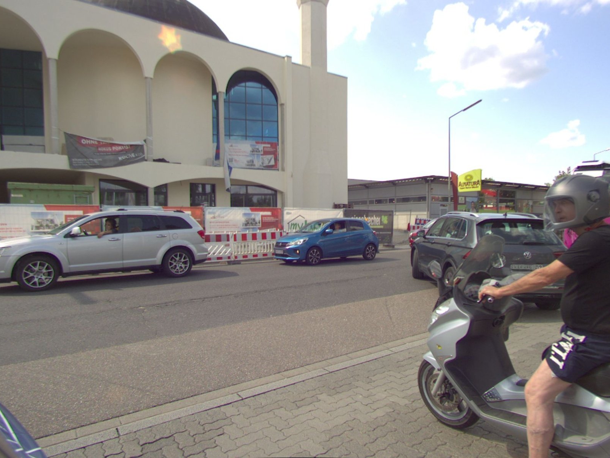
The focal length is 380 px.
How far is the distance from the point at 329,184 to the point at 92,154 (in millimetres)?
14684

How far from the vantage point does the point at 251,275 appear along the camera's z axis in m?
9.94

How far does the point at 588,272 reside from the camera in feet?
6.17

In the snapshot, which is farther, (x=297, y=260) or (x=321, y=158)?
(x=321, y=158)

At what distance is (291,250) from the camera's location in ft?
38.3

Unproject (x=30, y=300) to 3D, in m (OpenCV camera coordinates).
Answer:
(-4.96, 1.26, 6.86)

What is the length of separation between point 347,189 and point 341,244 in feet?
55.2

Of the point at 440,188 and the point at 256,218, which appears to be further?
the point at 440,188

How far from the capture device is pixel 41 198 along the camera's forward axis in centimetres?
1312

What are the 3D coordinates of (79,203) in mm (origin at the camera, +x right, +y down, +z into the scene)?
(-8215, -902, 13821)

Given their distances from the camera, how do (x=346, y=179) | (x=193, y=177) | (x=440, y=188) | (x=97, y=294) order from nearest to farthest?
(x=97, y=294)
(x=193, y=177)
(x=346, y=179)
(x=440, y=188)

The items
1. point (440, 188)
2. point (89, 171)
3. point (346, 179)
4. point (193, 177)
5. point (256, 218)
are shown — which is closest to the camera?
point (256, 218)

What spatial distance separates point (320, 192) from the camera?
26.4 meters

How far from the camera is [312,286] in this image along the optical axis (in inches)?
327

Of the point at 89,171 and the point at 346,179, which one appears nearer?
the point at 89,171

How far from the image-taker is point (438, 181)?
3381 centimetres

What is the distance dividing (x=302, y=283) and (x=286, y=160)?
17.1 metres

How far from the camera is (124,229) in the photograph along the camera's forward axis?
8.72m

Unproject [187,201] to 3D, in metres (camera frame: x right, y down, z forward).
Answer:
(-7.12, -1.60, 23.00)

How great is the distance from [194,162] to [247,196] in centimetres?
394

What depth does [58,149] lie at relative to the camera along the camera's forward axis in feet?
58.7

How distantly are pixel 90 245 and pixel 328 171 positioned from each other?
20.1 meters

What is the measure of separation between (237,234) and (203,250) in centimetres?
542
